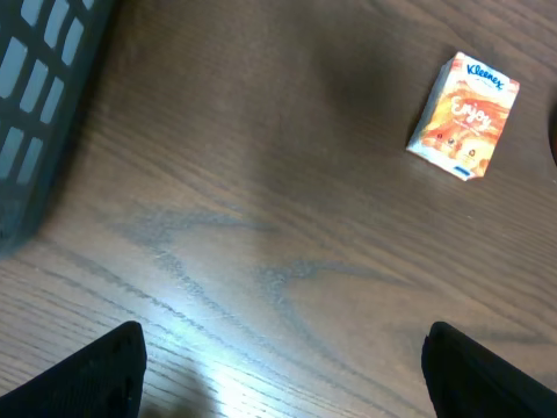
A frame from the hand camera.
<question>will need to grip the orange Kleenex tissue pack, how wide is it
[1] 24.4 cm
[2] 5.2 cm
[3] 2.4 cm
[4] 11.3 cm</question>
<answer>2</answer>
<question>I'd like the distance from the camera to the orange Kleenex tissue pack.
[1] 25.0 cm
[2] 41.8 cm</question>
<answer>1</answer>
<question>I'm curious how long the orange Kleenex tissue pack is.
[1] 11.7 cm
[2] 7.5 cm</question>
<answer>2</answer>
